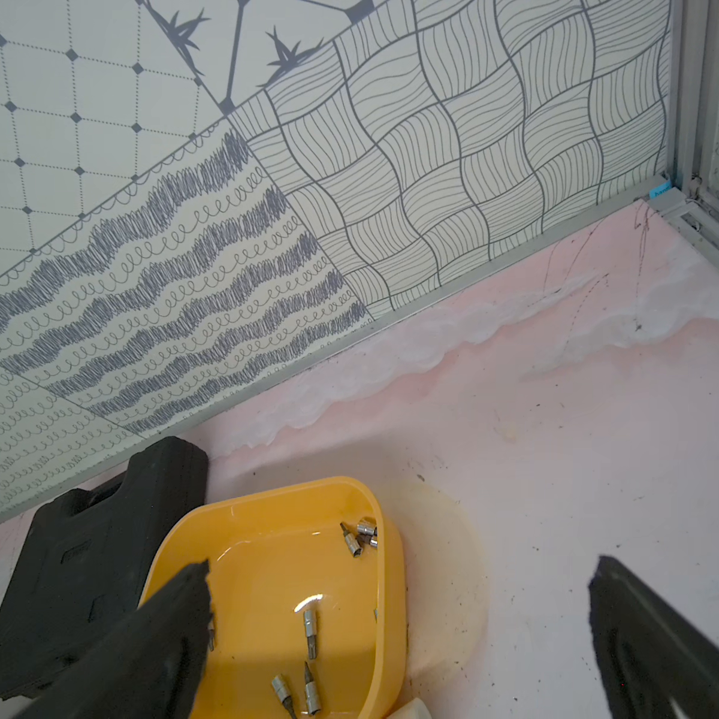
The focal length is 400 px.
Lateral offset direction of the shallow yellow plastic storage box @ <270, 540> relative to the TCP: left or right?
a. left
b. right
a.
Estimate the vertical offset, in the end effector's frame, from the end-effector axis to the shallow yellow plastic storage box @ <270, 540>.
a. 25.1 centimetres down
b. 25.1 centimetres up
a.
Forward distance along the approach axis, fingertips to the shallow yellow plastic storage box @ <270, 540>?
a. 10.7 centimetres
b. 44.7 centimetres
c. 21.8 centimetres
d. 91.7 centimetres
c.
